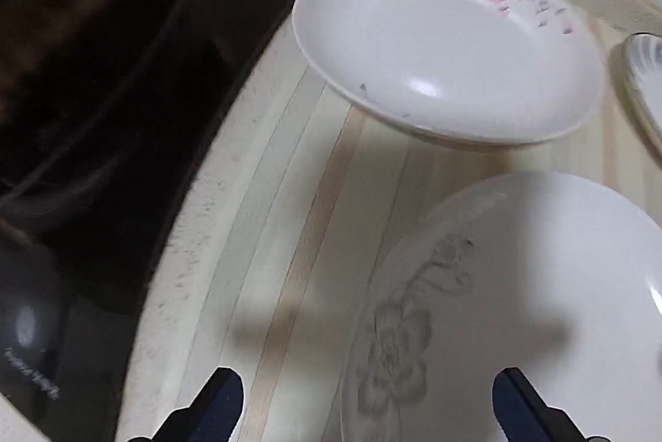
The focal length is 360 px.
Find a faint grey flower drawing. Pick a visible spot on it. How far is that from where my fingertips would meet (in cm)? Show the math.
Where the fingertips would meet: pixel (363, 363), depth ≈ 13.1 cm
Faint grey flower drawing: pixel (391, 377), depth ≈ 15.9 cm
Forward = object depth - fingertip depth = 15.9 - 13.1 = 2.8 cm
Right of the fingertips ≈ 1.2 cm
Down from the fingertips ≈ 1.4 cm
Total distance = √(forward² + right² + down²) = √(2.8² + 1.2² + 1.4²) = 3.4 cm
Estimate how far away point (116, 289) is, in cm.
17.2
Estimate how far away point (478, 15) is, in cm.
21.3
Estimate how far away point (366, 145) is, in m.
0.190
